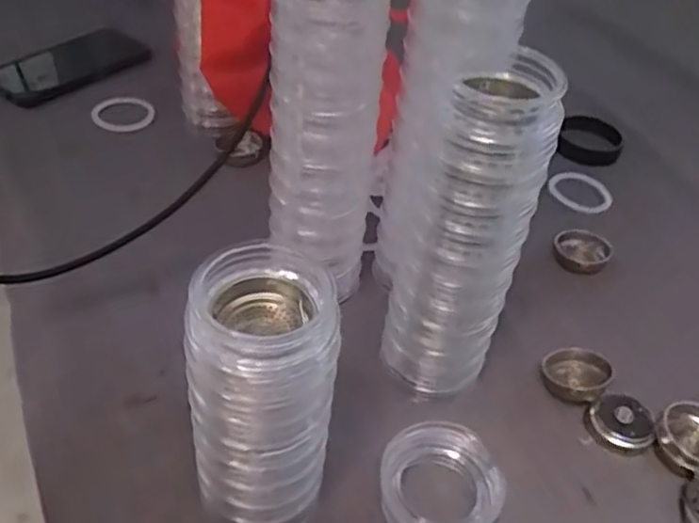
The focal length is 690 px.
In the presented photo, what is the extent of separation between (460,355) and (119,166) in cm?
43.8

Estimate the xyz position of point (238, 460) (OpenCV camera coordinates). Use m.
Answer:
(-0.053, 0.095, 0.328)

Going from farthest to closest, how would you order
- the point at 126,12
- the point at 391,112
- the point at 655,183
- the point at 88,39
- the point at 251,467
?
the point at 126,12, the point at 88,39, the point at 655,183, the point at 391,112, the point at 251,467

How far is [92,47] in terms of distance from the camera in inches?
31.02

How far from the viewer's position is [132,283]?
49.8 cm

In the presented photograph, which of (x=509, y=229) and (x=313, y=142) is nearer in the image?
(x=509, y=229)

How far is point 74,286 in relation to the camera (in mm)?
488

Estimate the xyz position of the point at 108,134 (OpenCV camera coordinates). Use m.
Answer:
(-0.238, -0.126, 0.678)

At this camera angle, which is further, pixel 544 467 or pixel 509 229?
pixel 544 467

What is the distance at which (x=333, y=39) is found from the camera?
15.00 inches

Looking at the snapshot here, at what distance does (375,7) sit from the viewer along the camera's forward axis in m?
0.37

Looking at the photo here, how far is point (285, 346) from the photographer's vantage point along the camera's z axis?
27.7 centimetres

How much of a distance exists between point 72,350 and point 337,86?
26.9 centimetres

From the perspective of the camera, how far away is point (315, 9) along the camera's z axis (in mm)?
369

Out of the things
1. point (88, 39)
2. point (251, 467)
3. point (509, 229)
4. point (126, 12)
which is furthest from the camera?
point (126, 12)

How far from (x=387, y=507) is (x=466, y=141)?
0.21m

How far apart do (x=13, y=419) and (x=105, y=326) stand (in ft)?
3.48

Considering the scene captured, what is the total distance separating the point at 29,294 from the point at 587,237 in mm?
438

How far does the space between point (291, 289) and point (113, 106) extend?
1.541ft

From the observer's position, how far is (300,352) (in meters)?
0.28

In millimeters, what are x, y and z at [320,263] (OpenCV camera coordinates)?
(-20, 2, 482)

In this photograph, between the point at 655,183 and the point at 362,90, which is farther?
the point at 655,183

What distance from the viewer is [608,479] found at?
427mm
